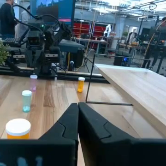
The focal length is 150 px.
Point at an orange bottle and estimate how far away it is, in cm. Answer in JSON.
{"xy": [19, 128], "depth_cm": 26.9}
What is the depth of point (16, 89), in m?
0.594
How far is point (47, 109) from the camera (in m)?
0.473
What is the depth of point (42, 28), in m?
0.597
